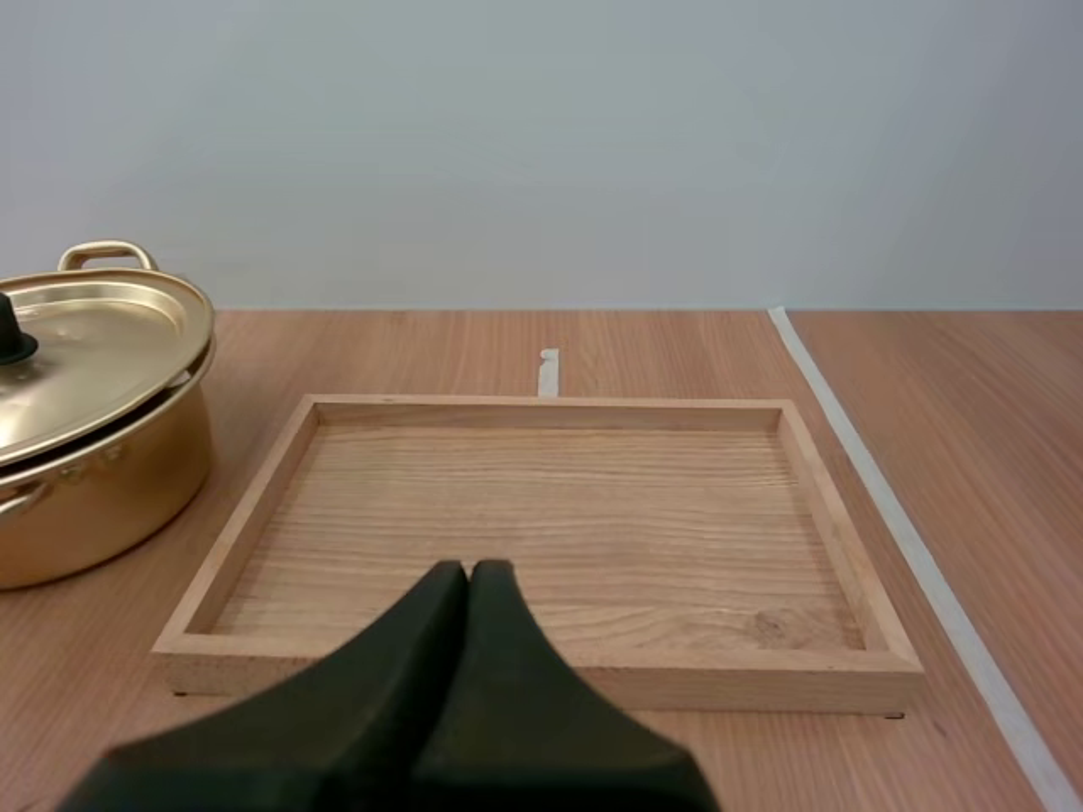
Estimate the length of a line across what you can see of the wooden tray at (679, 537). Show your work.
Actual size ≈ 25.8 cm
Edge pixels: (216, 544), (867, 558)
Size in pixels = √((867 - 216)² + (558 - 544)²) = 651 px
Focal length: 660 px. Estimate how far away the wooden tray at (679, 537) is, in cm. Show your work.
Depth = focal length · actual size / size in pixels = 660 · 25.8 / 651 = 26.2 cm
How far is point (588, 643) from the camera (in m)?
0.242
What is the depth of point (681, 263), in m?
0.459
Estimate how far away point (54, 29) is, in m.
0.385
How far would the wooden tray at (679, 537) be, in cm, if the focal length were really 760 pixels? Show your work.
Depth = focal length · actual size / size in pixels = 760 · 25.8 / 651 = 30.1 cm
